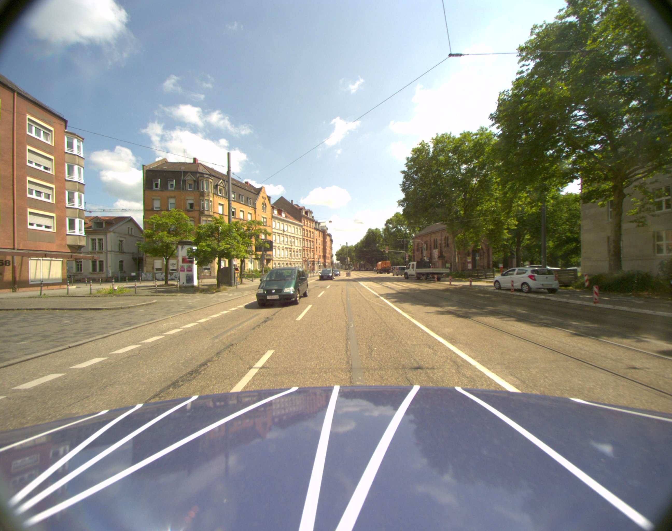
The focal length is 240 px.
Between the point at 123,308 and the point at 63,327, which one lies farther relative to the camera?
the point at 123,308

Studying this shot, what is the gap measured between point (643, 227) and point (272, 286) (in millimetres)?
30572

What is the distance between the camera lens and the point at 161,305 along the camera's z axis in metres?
12.4

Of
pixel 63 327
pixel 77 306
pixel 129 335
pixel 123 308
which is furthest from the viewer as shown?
pixel 77 306

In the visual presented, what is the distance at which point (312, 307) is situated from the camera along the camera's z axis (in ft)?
33.3

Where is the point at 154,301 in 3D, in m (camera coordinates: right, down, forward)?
(-10.60, 1.96, 13.69)

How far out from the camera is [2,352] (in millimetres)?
5520

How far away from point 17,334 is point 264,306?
7133 mm

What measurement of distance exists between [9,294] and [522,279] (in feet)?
119

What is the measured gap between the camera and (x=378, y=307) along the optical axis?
32.1 ft

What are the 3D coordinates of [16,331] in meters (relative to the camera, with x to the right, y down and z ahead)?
(-10.11, 1.99, 7.44)

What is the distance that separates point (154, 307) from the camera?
1157 cm

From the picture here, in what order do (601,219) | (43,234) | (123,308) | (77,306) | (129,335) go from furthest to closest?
1. (601,219)
2. (43,234)
3. (77,306)
4. (123,308)
5. (129,335)

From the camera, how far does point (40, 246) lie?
20862mm

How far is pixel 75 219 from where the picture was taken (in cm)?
2356

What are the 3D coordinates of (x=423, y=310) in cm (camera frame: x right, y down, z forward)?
(329, 163, 901)

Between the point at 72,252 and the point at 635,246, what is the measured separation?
52.5 meters

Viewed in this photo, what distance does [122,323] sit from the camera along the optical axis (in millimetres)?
8407

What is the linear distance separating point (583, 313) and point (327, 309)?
8.95 m

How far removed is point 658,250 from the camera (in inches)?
924

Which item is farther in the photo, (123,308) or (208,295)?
(208,295)

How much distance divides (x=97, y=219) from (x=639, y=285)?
6159cm

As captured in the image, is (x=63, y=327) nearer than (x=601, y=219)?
Yes
